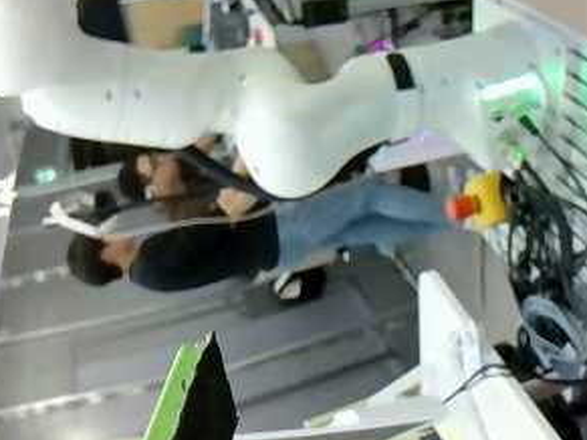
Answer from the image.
<question>Could you check which is nearer to the camera, point (x=313, y=315) or point (x=271, y=63)? Reply in plain English.</question>
<answer>Point (x=271, y=63).</answer>
<question>What's the range from the camera to point (x=267, y=7)? [feet] Reply in plain English.</question>
<answer>It's 8.0 ft away.</answer>
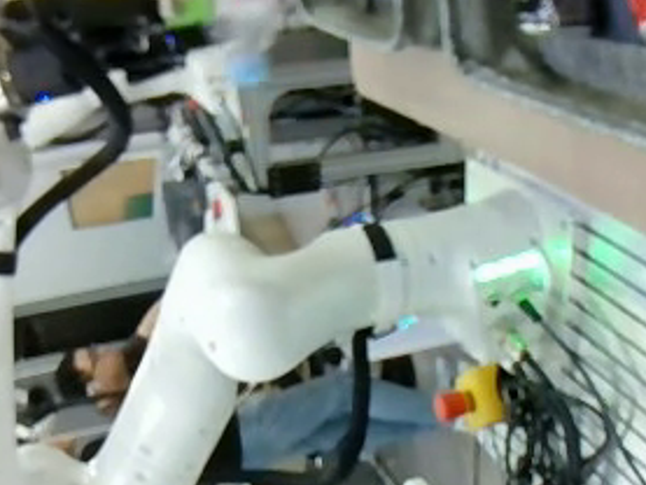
<question>Could you check which is nearer to the camera, point (x=521, y=399) or point (x=341, y=17)? Reply in plain English.</question>
<answer>Point (x=341, y=17).</answer>
<question>What's the range from the camera to point (x=609, y=467)? [feet] Reply in plain English.</question>
<answer>It's 2.8 ft away.</answer>
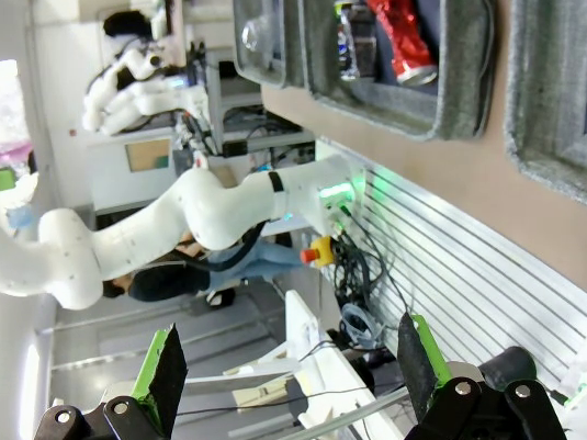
<question>Could you check which is nearer to the camera, point (x=164, y=383) or point (x=367, y=69)? Reply in plain English.</question>
<answer>Point (x=164, y=383).</answer>
<question>What's the range from the camera to point (x=8, y=376)? [feet] Reply in plain English.</question>
<answer>It's 7.5 ft away.</answer>
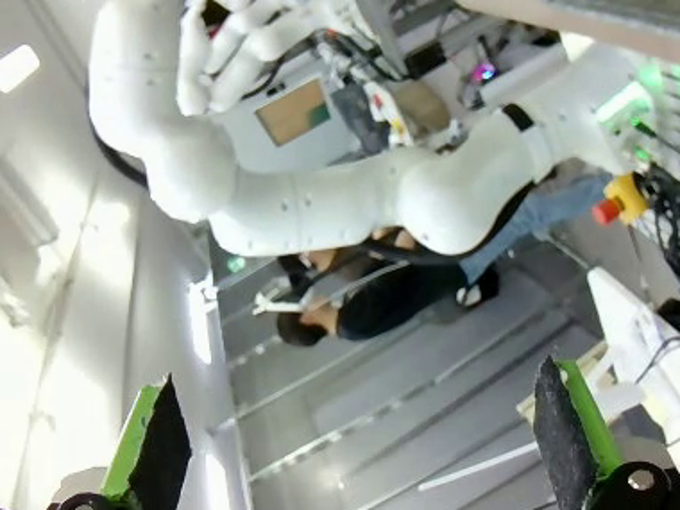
<question>Could you check which is nearer to the camera, point (x=451, y=365) or point (x=670, y=430)? Reply in plain English.</question>
<answer>Point (x=670, y=430).</answer>
<question>What's the range from the camera to point (x=85, y=221)? [feet] Reply in plain English.</question>
<answer>It's 12.9 ft away.</answer>
